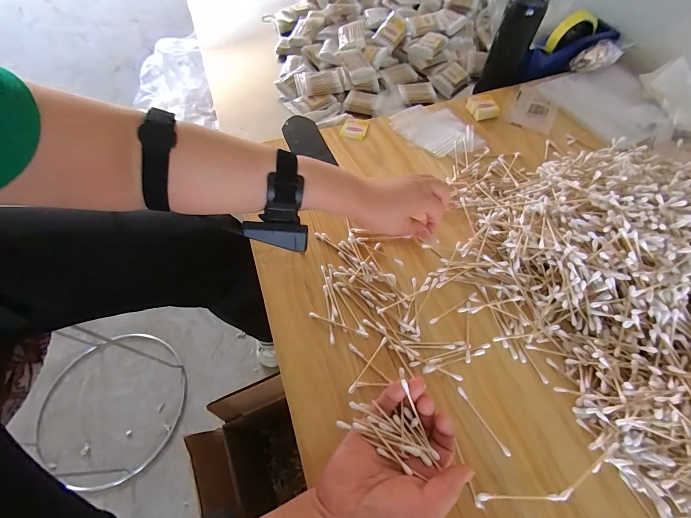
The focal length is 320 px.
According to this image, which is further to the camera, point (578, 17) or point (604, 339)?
point (578, 17)

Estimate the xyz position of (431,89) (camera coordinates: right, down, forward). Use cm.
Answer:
(17.5, -34.3, 64.7)

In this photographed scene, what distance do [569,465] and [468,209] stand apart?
0.301 m

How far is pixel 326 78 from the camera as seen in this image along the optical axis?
24.87 inches

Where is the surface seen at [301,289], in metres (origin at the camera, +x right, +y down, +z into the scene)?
(-0.054, 0.037, 0.390)

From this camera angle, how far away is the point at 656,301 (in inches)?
11.98

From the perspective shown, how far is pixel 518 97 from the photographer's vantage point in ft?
1.865

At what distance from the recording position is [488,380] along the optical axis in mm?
336

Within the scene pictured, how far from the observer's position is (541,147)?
0.512m

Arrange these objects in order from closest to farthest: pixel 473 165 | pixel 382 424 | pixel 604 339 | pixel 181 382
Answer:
pixel 382 424, pixel 604 339, pixel 473 165, pixel 181 382

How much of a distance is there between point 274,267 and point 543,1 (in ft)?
1.865

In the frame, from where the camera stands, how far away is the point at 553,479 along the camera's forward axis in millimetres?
292

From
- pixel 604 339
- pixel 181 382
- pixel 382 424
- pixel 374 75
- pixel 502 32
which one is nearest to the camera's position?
pixel 382 424

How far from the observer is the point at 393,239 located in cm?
42.3

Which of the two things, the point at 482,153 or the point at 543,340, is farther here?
the point at 482,153

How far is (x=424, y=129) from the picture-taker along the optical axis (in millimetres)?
528

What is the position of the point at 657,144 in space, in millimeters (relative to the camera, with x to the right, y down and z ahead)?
(495, -181, 505)

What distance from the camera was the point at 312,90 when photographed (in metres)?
0.626

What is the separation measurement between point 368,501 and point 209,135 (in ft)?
1.098

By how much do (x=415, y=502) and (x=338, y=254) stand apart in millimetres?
263

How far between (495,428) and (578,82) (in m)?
0.633

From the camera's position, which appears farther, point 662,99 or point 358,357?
point 662,99

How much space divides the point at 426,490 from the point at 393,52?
2.537 ft
